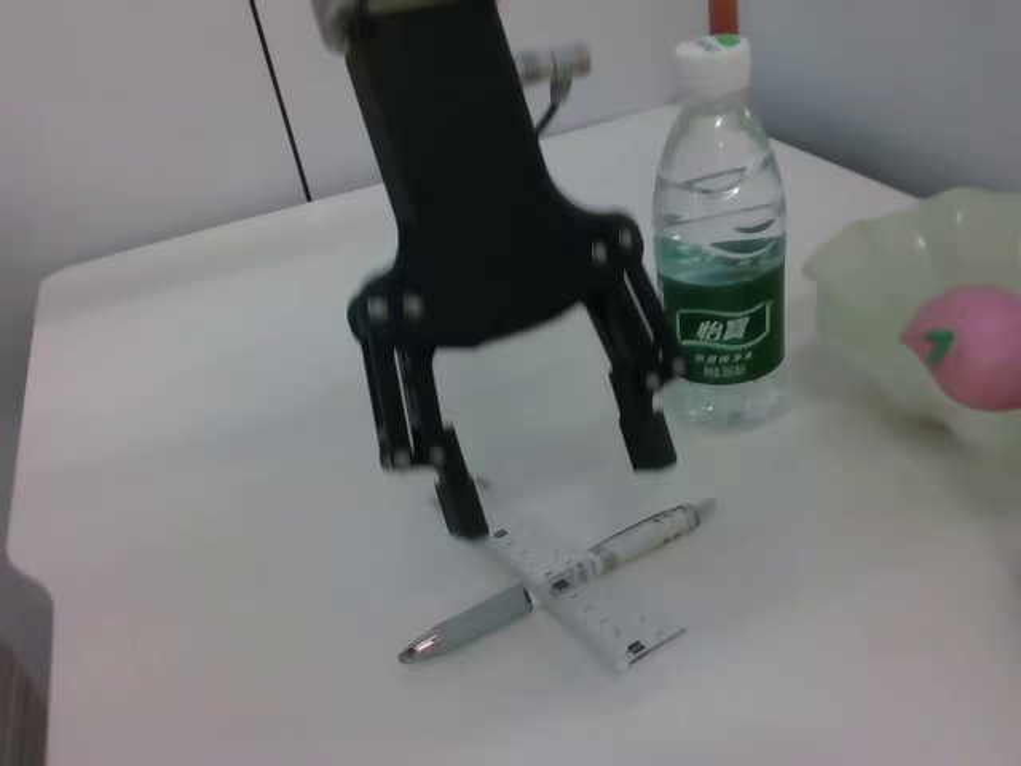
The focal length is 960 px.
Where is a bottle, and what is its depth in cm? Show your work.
Location: (721, 272)
Opposite edges: (720, 35), (720, 428)
Span in pixels = 428 - 35 = 393 px
Real span ≈ 18.2 cm
Distance from the camera = focal length · real span / span in pixels = 960 · 18.2 / 393 = 44.5 cm
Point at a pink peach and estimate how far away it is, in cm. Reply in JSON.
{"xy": [965, 342], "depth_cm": 42.4}
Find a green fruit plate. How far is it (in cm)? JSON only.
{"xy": [870, 280], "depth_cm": 51.2}
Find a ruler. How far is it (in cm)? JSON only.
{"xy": [614, 624], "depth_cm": 36.8}
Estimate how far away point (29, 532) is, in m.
0.489
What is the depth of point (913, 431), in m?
0.456
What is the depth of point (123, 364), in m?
0.637
